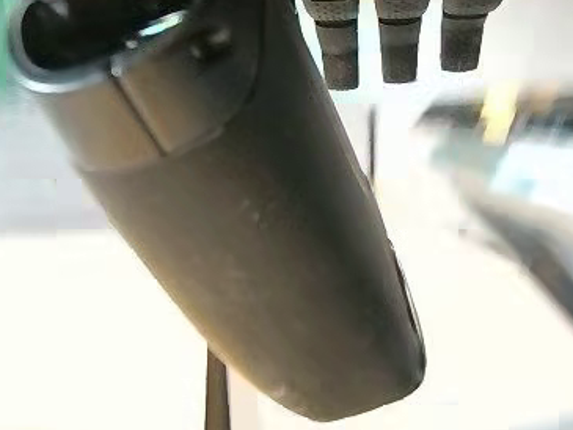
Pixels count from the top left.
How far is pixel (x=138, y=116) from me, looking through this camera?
around 6.2 cm
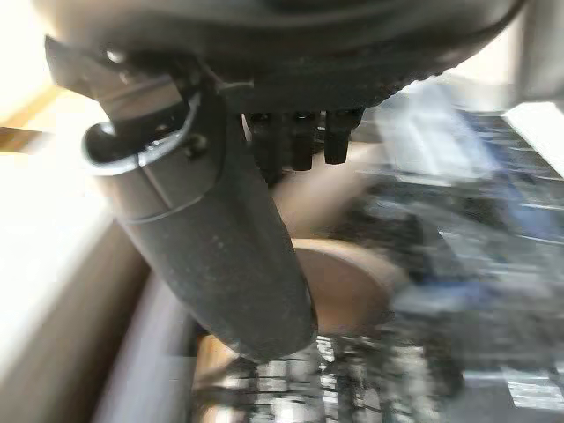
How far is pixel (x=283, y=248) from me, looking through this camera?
around 8.3 cm
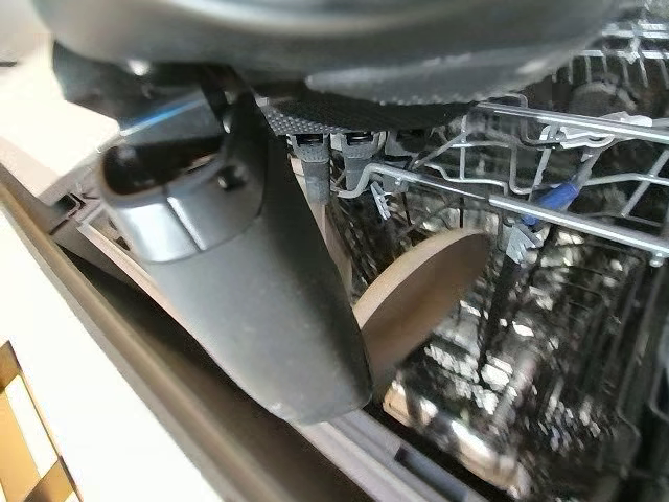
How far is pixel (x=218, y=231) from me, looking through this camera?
around 6.0 cm
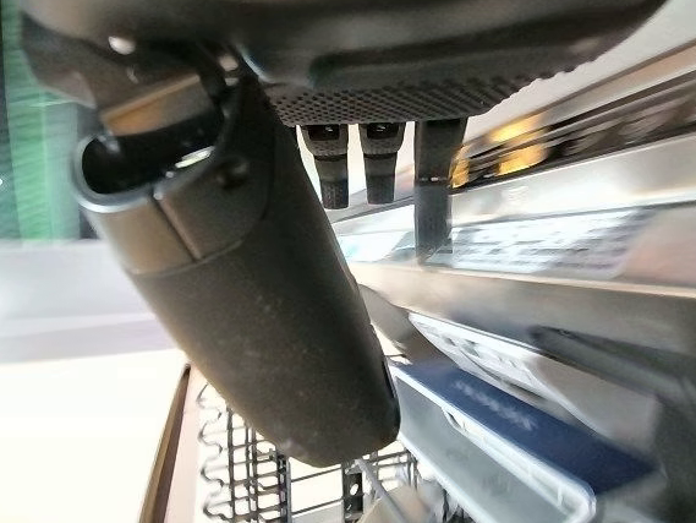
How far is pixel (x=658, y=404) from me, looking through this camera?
around 10.1 cm
